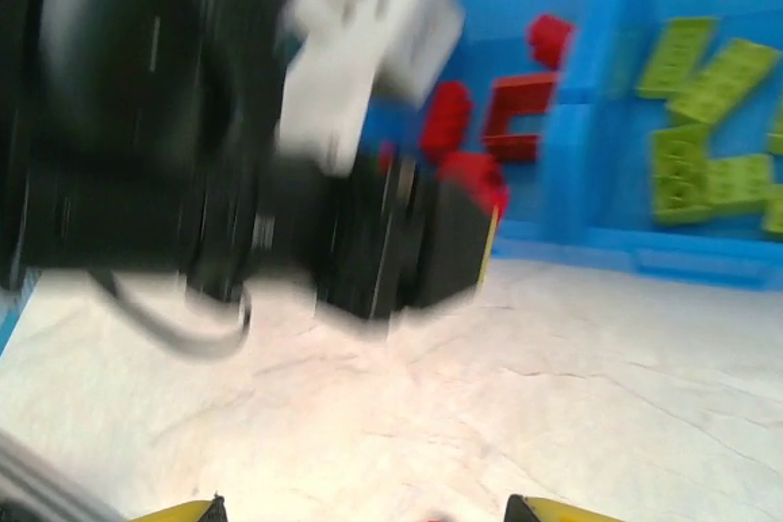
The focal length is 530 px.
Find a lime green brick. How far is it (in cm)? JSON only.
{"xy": [684, 37], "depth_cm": 38.7}
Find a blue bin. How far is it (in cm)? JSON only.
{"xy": [580, 203], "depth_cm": 30.8}
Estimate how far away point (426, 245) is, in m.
0.211
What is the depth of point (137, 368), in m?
0.562
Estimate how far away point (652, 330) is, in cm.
34.5
